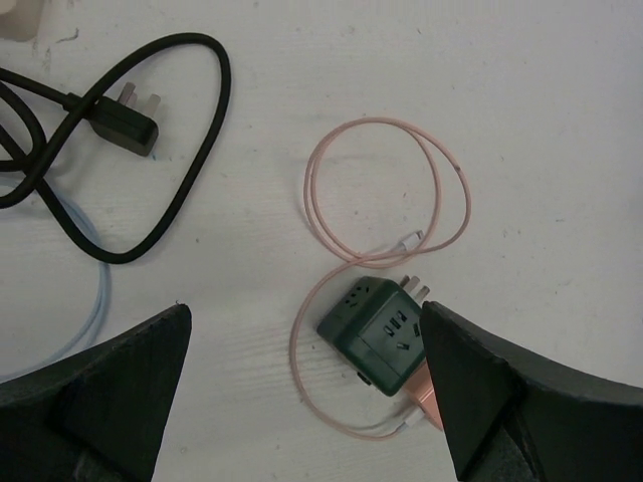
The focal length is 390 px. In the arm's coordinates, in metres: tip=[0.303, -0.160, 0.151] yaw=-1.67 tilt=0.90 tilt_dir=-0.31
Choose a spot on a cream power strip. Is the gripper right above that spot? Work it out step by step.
Cream power strip: at (23, 24)
Going straight down, the gripper lands at: (265, 284)
Offset right in the picture ≈ -0.149 m
Offset up in the picture ≈ 0.162 m
Picture right, in the arm's axes = (cos(yaw), sin(yaw)) = (cos(-1.67), sin(-1.67)) = (-0.099, -0.995)
Picture up, in the arm's axes = (-sin(yaw), cos(yaw)) = (0.995, -0.099)
Move = offset right × picture right + offset up × picture up = -0.149 × (-0.099, -0.995) + 0.162 × (0.995, -0.099) = (0.176, 0.132) m
Goal = tip + move = (0.303, -0.160) + (0.176, 0.132) = (0.479, -0.028) m
Length of the move = √(0.176² + 0.132²) = 0.220 m
Lined up (within 0.02 m)? 0.220 ≥ 0.02, so no
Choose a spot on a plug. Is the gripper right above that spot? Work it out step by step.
Plug: at (128, 128)
Going straight down, the gripper lands at: (265, 284)
Offset right in the picture ≈ -0.085 m
Offset up in the picture ≈ 0.096 m
Picture right, in the arm's axes = (cos(yaw), sin(yaw)) = (cos(-1.67), sin(-1.67)) = (-0.099, -0.995)
Picture up, in the arm's axes = (-sin(yaw), cos(yaw)) = (0.995, -0.099)
Move = offset right × picture right + offset up × picture up = -0.085 × (-0.099, -0.995) + 0.096 × (0.995, -0.099) = (0.104, 0.075) m
Goal = tip + move = (0.303, -0.160) + (0.104, 0.075) = (0.407, -0.085) m
Length of the move = √(0.104² + 0.075²) = 0.128 m
Lined up (within 0.02 m)? 0.128 ≥ 0.02, so no
